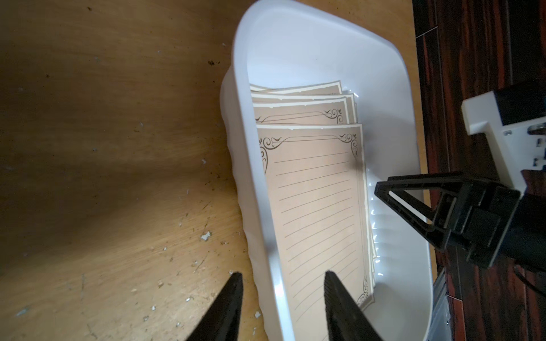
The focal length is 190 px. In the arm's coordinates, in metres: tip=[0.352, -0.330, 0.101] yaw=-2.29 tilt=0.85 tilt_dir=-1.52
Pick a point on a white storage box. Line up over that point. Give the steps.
White storage box: at (296, 46)
Spot straight below the gripper: (266, 273)
Offset right in the picture ≈ 0.039 m
Offset up in the picture ≈ 0.148 m
Picture right, in the arm's axes = (cos(yaw), sin(yaw)) = (cos(-2.29), sin(-2.29)) = (-0.659, -0.752)
Picture up, in the arm's axes = (-sin(yaw), cos(yaw)) = (0.752, -0.659)
Move = offset right * picture right + offset up * picture up = 0.039 * (-0.659, -0.752) + 0.148 * (0.752, -0.659) = (0.086, -0.127) m
Target = tip + move = (0.352, -0.330) + (0.086, -0.127) = (0.438, -0.457) m
Length of the move = sqrt(0.086^2 + (-0.127)^2) = 0.153 m
Lined up already (within 0.02 m)? 0.153 >= 0.02, so no
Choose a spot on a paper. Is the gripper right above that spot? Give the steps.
Paper: at (321, 112)
Spot straight below the gripper: (266, 273)
Offset right in the picture ≈ 0.120 m
Offset up in the picture ≈ 0.129 m
Picture right, in the arm's axes = (cos(yaw), sin(yaw)) = (cos(-2.29), sin(-2.29)) = (-0.659, -0.752)
Picture up, in the arm's axes = (-sin(yaw), cos(yaw)) = (0.752, -0.659)
Move = offset right * picture right + offset up * picture up = 0.120 * (-0.659, -0.752) + 0.129 * (0.752, -0.659) = (0.018, -0.175) m
Target = tip + move = (0.352, -0.330) + (0.018, -0.175) = (0.370, -0.505) m
Length of the move = sqrt(0.018^2 + (-0.175)^2) = 0.176 m
Lined up (within 0.02 m)? 0.176 >= 0.02, so no
